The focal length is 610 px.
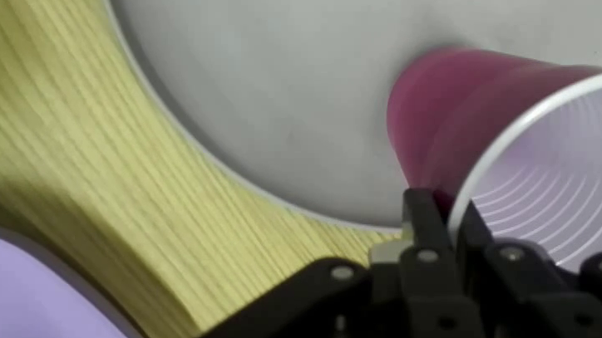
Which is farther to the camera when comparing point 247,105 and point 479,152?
point 247,105

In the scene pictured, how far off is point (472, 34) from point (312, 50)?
0.070 metres

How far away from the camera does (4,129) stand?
26.8cm

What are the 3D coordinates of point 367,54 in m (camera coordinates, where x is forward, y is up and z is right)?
(0.260, 0.049, 0.029)

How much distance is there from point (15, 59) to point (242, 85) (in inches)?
3.73

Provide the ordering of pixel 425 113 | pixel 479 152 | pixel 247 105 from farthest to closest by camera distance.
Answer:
1. pixel 247 105
2. pixel 425 113
3. pixel 479 152

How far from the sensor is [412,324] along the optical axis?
0.311 ft

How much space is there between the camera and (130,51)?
24.1 cm

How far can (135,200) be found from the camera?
28.2cm

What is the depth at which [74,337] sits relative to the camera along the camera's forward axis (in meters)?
0.299

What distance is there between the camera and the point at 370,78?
0.865 feet

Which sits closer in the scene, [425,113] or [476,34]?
[425,113]

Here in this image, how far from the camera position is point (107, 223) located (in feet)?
0.935

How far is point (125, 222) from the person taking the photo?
28.5 cm

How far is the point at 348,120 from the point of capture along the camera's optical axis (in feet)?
0.885

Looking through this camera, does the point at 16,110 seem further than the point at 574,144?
Yes

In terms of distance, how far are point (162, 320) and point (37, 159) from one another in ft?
0.317

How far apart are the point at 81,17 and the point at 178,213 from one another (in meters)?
0.094

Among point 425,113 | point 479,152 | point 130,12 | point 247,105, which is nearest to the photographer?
point 479,152

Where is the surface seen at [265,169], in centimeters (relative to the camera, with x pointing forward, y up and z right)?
(27.0, 0.0, -1.5)

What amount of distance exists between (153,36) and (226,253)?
4.20 inches

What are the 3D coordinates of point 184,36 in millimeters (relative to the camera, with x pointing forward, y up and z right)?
(252, 55, -48)

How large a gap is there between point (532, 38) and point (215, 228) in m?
0.167
